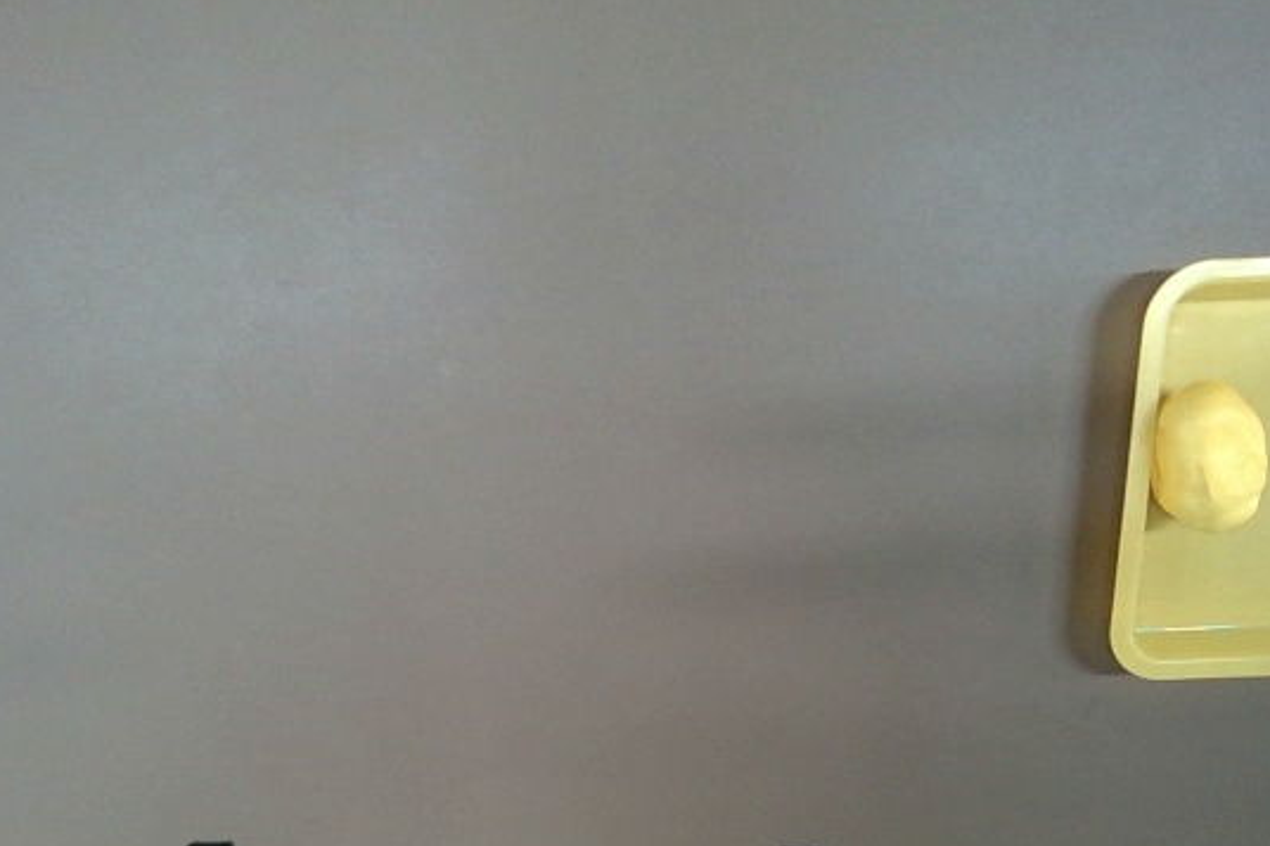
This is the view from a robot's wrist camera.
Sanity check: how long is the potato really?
~8.9 centimeters

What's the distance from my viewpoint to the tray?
~60.3 centimeters

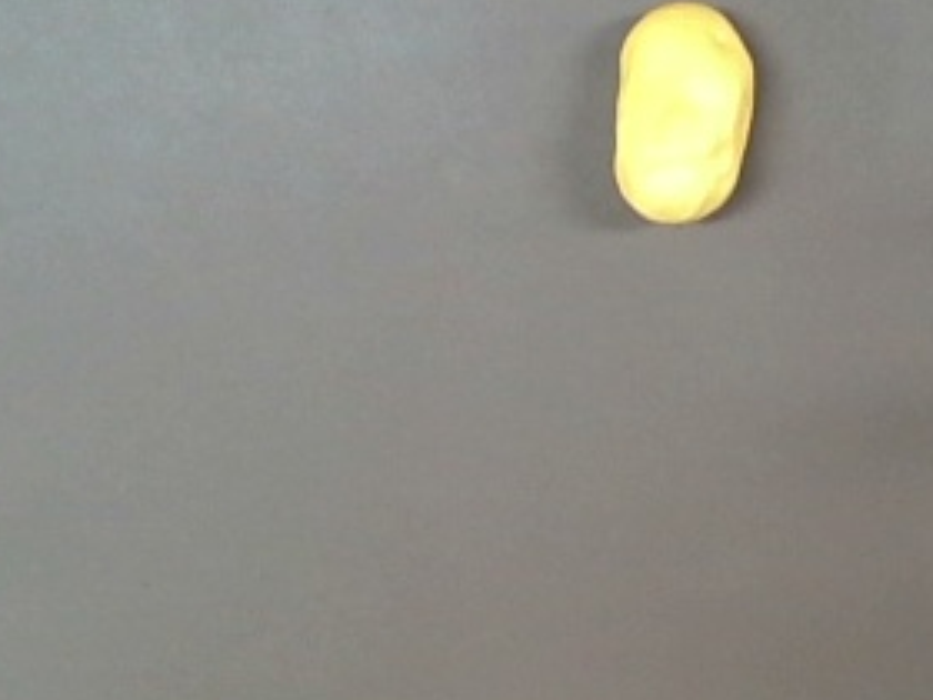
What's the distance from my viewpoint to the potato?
~54.0 centimeters

